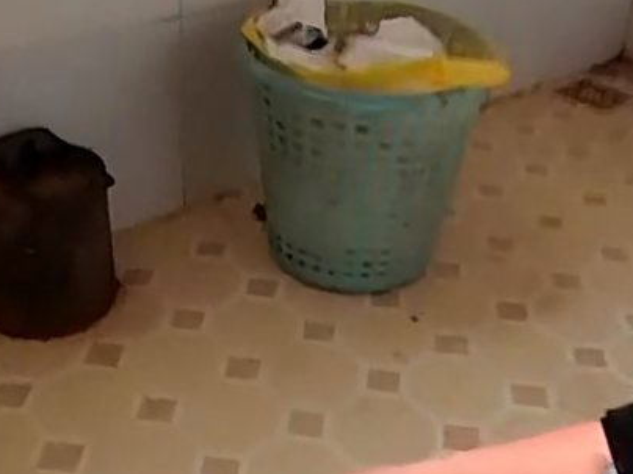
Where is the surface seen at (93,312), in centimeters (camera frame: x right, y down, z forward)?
(-22.0, 7.4, 90.2)

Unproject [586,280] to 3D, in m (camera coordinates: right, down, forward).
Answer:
(0.307, 0.050, 1.050)

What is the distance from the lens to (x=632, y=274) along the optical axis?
1059 mm

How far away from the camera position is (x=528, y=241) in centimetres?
111.5

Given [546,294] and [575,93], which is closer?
[546,294]

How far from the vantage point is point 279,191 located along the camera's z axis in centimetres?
95.7

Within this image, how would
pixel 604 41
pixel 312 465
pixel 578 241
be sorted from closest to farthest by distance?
pixel 312 465
pixel 578 241
pixel 604 41

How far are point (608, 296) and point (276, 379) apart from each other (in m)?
0.397

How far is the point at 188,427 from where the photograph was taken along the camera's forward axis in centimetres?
81.4

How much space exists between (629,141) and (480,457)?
3.492 ft

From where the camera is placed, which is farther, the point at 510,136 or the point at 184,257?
the point at 510,136

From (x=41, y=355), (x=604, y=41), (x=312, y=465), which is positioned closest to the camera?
(x=312, y=465)

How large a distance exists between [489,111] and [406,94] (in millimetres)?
548

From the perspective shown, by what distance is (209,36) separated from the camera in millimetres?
1002

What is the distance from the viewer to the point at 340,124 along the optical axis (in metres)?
0.859

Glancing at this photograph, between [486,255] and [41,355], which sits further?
[486,255]

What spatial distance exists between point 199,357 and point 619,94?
2.978 feet

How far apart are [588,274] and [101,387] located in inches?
22.06

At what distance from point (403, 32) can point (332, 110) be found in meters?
0.183

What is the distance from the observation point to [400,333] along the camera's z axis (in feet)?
3.092

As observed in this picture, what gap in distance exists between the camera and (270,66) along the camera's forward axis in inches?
34.44

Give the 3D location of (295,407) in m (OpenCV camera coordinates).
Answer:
(-0.020, 0.157, 0.844)

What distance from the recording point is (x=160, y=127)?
1047 millimetres
